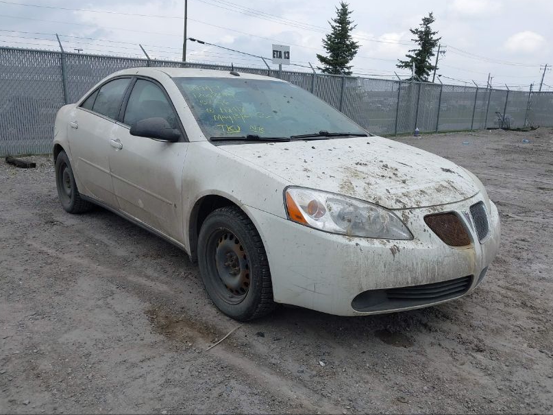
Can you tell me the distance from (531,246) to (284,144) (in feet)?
10.0

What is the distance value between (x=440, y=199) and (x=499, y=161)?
10360 mm

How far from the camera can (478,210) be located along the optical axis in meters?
2.97

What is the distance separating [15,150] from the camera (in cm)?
901

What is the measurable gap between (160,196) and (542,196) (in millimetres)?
6340

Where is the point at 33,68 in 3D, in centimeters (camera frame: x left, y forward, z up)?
(477, 906, 271)

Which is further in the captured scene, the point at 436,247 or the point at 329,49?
the point at 329,49

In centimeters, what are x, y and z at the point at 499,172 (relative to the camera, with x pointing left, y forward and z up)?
(-475, 985, 74)

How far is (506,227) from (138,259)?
416 cm

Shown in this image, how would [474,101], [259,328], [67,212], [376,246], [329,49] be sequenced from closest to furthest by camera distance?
[376,246]
[259,328]
[67,212]
[474,101]
[329,49]

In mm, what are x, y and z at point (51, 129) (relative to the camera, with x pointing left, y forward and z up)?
(4577, 9374, 1586)

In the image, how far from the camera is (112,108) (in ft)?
14.0

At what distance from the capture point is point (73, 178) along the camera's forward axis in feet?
16.2

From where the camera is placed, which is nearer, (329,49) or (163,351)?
(163,351)

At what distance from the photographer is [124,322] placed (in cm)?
297

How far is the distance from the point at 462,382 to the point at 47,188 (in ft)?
19.9

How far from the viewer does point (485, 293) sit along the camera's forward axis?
358 centimetres

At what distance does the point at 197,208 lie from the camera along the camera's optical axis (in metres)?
3.19

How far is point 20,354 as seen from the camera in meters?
2.58

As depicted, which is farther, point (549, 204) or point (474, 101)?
point (474, 101)

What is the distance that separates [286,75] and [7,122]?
7.88 meters

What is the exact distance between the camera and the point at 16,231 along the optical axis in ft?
15.2

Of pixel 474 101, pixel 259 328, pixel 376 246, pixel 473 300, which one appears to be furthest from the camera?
pixel 474 101
